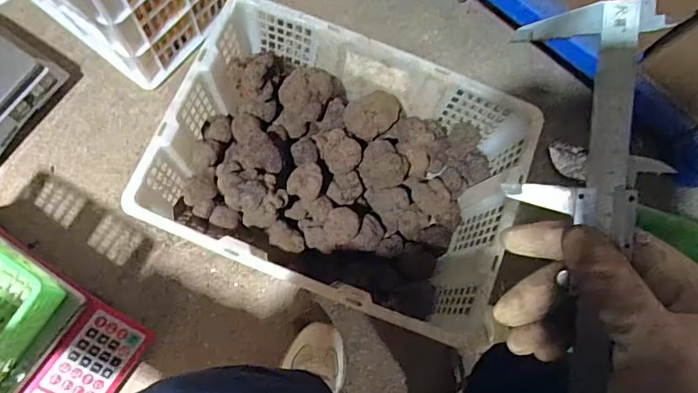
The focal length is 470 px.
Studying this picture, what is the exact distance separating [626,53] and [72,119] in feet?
2.597

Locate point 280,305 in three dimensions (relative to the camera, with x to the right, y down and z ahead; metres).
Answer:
(-0.107, 0.169, 0.714)

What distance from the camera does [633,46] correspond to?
220 mm

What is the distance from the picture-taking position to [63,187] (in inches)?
28.45

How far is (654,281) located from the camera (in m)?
0.224

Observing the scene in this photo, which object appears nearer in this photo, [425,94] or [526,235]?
[526,235]

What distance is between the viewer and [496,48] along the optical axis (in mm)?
834

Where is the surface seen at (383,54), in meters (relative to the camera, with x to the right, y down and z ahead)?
(0.048, -0.201, 0.666)

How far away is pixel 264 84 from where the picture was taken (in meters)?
0.662

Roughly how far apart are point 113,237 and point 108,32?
0.305 metres

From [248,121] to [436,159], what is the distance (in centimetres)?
29.8

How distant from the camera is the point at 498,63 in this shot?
83.7 centimetres

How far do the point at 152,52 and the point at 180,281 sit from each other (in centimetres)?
35.9

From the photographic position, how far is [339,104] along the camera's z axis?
2.359ft

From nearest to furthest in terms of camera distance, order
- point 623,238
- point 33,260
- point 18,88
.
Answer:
1. point 623,238
2. point 33,260
3. point 18,88

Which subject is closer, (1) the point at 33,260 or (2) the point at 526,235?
(2) the point at 526,235

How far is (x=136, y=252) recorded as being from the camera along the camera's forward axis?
711 millimetres

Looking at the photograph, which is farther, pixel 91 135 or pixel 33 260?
pixel 91 135

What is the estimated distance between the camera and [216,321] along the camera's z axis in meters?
0.699

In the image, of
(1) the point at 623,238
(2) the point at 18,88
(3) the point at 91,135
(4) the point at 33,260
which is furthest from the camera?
(3) the point at 91,135

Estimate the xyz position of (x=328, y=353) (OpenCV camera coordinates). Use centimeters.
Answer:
(-3.0, 22.3, 65.5)

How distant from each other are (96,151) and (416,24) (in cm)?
58.9
